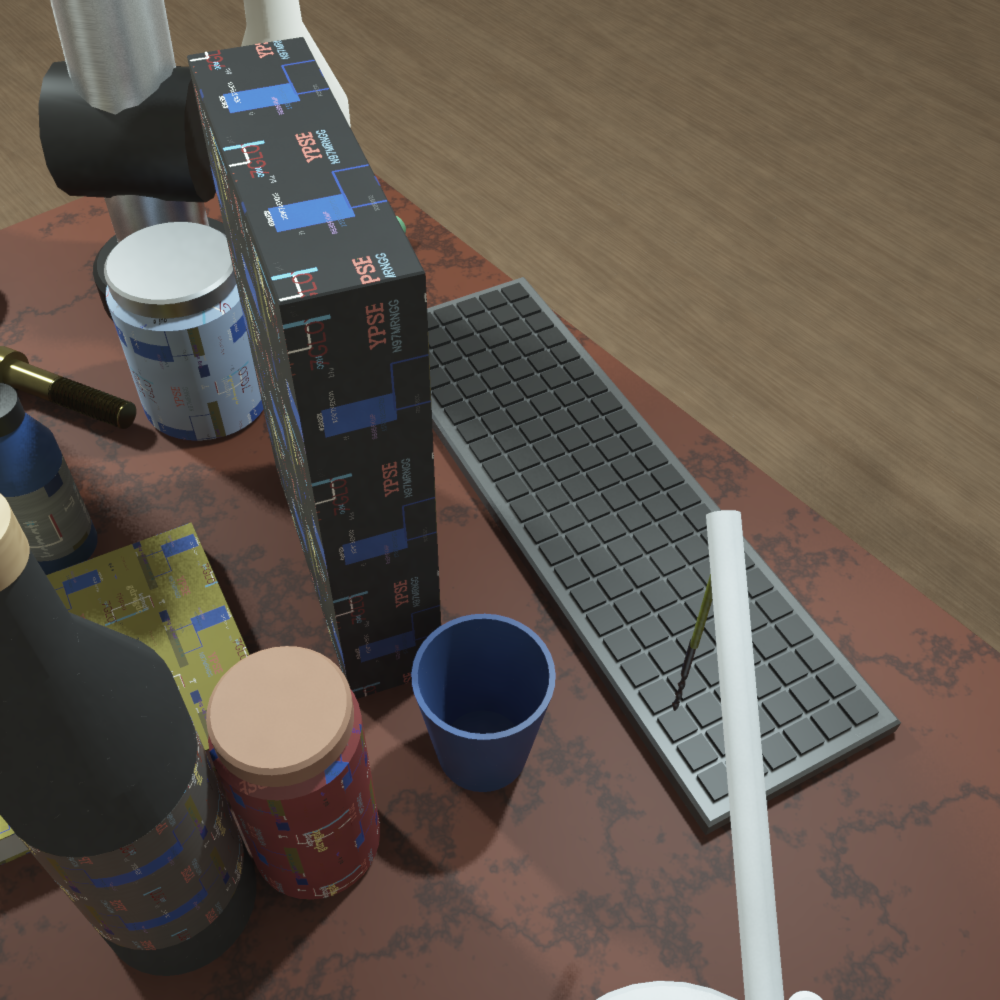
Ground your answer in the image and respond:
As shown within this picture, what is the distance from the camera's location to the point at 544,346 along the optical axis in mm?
781

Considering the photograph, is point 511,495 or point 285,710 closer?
point 285,710

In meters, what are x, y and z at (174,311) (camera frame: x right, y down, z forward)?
(-0.196, -0.114, 0.645)

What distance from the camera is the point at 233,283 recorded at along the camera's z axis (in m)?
0.665

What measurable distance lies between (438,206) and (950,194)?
107.3 cm

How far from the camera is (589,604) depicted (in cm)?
63.3

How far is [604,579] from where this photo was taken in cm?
64.5

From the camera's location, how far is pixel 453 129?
2.367m

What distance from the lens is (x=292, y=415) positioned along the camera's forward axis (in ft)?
1.515

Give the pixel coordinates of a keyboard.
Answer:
[631, 550]

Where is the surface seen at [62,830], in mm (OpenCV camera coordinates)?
(-155, 117, 378)

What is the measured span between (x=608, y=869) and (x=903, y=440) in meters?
1.415

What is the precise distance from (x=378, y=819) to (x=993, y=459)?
4.982 feet

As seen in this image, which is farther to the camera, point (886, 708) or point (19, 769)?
point (886, 708)

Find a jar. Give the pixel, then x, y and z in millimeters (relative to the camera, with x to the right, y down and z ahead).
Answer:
[183, 330], at (-193, -103, 653)

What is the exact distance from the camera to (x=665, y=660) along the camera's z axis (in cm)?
61.0

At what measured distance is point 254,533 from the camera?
2.244 ft

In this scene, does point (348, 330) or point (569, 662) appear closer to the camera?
point (348, 330)

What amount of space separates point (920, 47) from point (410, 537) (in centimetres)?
264.0
